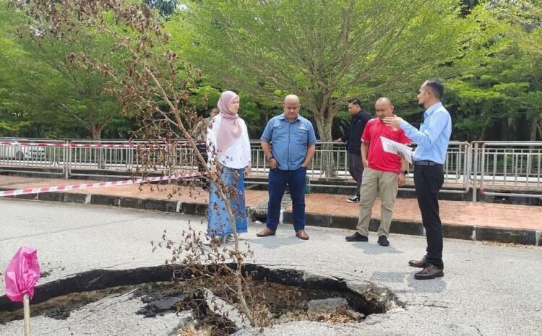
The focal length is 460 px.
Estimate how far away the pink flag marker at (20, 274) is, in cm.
235.5
